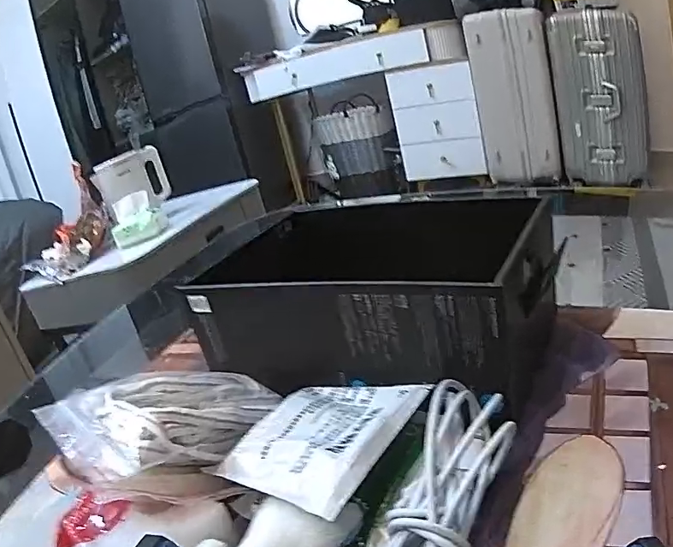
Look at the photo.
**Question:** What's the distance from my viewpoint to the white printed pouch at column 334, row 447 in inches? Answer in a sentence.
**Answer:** The white printed pouch at column 334, row 447 sits about 7.4 inches away.

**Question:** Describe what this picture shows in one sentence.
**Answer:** An indoor room is seen with an open black box on a table, bundled cables and a white printed packet in front of it, and furniture and two suitcases in the background.

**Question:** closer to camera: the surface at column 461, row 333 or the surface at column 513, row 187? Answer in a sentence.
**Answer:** That's the surface at column 461, row 333.

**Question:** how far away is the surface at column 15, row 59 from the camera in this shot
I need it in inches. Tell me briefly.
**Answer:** 107.9 inches, roughly.

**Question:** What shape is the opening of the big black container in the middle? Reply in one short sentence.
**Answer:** The opening is rectangular.

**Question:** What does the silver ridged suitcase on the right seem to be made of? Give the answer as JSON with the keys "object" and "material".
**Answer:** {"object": "silver ridged suitcase", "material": "metal or hard plastic"}

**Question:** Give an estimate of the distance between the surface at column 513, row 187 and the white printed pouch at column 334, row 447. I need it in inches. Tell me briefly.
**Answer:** Best guess: 78.6 inches.

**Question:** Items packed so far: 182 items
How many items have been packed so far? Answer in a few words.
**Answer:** 182 items

